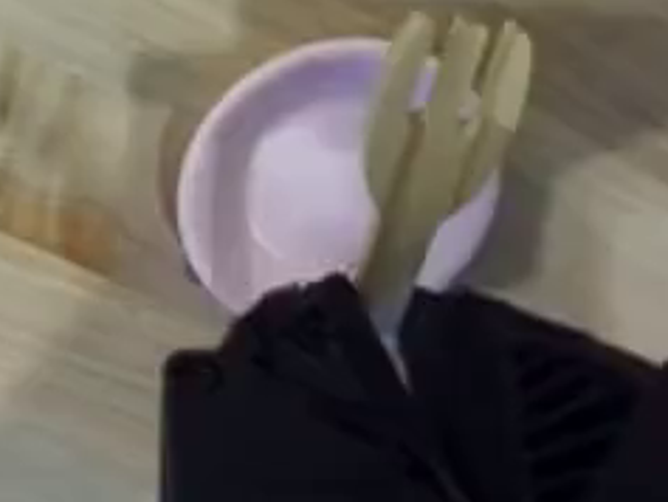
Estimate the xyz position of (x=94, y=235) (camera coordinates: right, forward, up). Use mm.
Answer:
(-61, 256, 4)

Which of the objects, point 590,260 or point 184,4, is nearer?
point 184,4

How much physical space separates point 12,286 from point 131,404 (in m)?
0.050

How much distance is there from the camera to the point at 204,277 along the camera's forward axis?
0.257 meters

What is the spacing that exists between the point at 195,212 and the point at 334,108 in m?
0.041

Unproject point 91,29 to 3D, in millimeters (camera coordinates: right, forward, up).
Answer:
(-56, 232, 51)

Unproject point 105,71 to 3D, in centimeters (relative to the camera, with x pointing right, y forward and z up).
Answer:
(-5.4, 23.7, 4.2)

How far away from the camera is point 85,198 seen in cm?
25.1

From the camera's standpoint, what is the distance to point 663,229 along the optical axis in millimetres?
296

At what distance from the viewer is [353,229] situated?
26.8cm

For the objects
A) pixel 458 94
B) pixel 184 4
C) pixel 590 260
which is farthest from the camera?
pixel 590 260

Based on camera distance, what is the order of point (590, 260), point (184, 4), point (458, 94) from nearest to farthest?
1. point (458, 94)
2. point (184, 4)
3. point (590, 260)

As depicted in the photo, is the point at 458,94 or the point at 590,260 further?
the point at 590,260

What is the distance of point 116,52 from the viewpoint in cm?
23.6

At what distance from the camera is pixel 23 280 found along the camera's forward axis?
0.258 m

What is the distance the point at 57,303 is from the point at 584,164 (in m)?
0.141

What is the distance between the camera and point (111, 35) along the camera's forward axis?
23.4 centimetres

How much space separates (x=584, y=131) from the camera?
0.903 feet

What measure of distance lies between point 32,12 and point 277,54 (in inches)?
2.31

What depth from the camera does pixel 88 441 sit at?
0.286 m

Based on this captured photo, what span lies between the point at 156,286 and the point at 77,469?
2.53 inches
